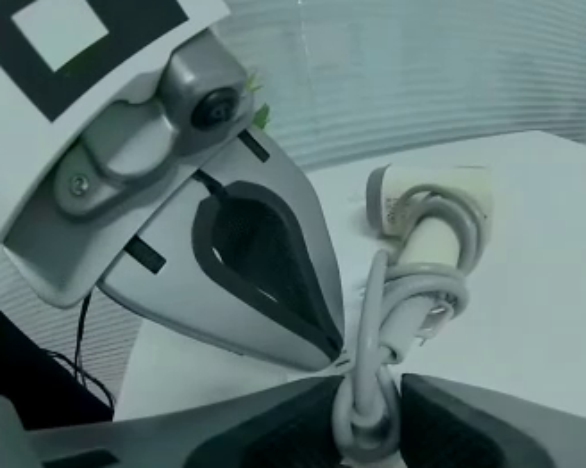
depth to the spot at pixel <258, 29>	16.8 inches
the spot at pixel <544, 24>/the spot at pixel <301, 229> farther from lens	the spot at pixel <544, 24>
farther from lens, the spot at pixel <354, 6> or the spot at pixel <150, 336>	the spot at pixel <354, 6>
